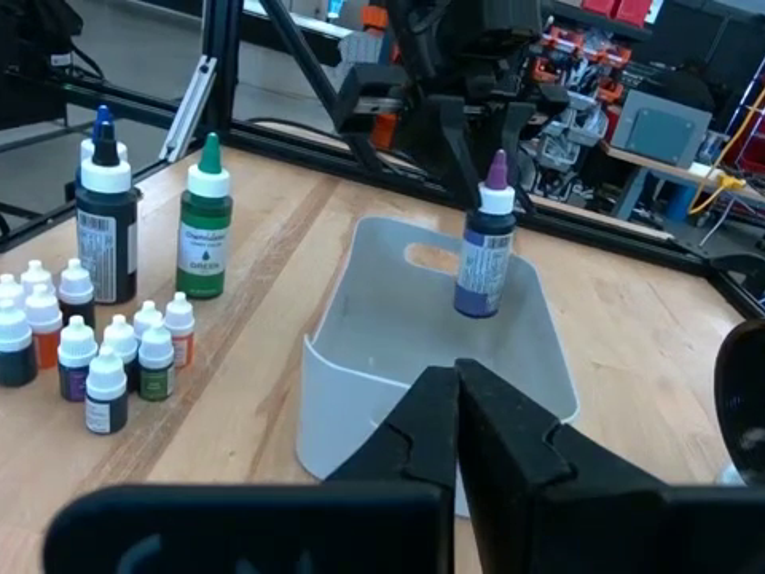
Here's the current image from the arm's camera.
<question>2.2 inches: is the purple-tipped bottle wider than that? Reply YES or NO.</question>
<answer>NO</answer>
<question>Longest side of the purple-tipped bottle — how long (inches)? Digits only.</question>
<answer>4.5</answer>
